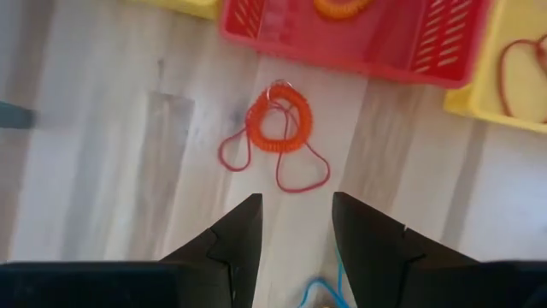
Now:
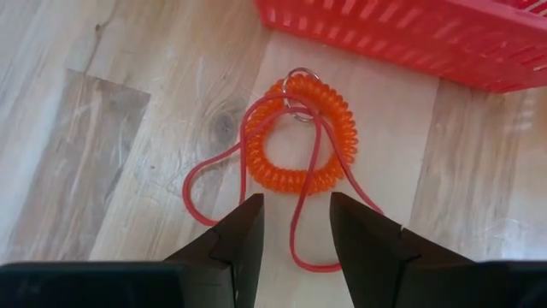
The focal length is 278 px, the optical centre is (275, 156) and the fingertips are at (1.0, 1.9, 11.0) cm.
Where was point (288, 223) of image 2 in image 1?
[274, 168]
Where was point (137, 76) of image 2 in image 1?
[186, 90]
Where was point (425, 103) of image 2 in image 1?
[358, 92]
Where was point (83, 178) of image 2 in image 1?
[166, 151]
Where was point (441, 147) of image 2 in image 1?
[367, 120]
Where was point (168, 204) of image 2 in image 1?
[211, 161]
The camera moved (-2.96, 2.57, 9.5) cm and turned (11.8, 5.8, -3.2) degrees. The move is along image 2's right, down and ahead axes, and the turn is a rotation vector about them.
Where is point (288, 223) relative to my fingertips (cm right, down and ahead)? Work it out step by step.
Same point in image 1: (274, 168)
Lens distortion: small
Corrected for the turn = (274, 168) rotated by (-11.8, -5.8, 3.2) degrees = (243, 226)
Shift in x = 243 - 288 = -45 px
Pixels from centre = 243 - 275 = -32 px
Depth = (focal length · move right - pixels from centre · move ahead) / shift = (278 · (-2.96) - (-32) · 9.5) / (-45) = (-822.88 - (-304)) / (-45) = -518.88 / (-45) = 11.5 cm
Right of the camera = (x - centre x) · depth / focal length = (288 - 275) · 11.5 / 278 = 0.5 cm
Down from the camera = (y - centre y) · depth / focal length = (223 - 156) · 11.5 / 278 = 2.8 cm
From the fingertips = (right, down, depth) - fingertips = (0.5, 2.8, 11.5) - (1.0, 1.9, 11.0) = (-0.5, 0.9, 0.5) cm
If I closed now, would that point be between the fingertips? yes
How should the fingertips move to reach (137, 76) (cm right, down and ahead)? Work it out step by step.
Same point in image 1: (186, 90)
Lens distortion: small
Corrected for the turn = (186, 90) rotated by (-11.8, -5.8, 3.2) degrees = (159, 141)
Shift in y = 141 - 76 = 65 px
Pixels from centre = 141 - 156 = -15 px
Depth = (focal length · move down - pixels from centre · move ahead) / shift = (278 · 2.57 - (-15) · 9.5) / 65 = (714.46 - (-142.5)) / 65 = 856.96 / 65 = 13.2 cm
Right of the camera = (x - centre x) · depth / focal length = (137 - 275) · 13.2 / 278 = -6.6 cm
Down from the camera = (y - centre y) · depth / focal length = (76 - 156) · 13.2 / 278 = -3.8 cm
From the fingertips = (right, down, depth) - fingertips = (-6.6, -3.8, 13.2) - (1.0, 1.9, 11.0) = (-7.6, -5.7, 2.2) cm
If I closed now, would that point be between the fingertips? no
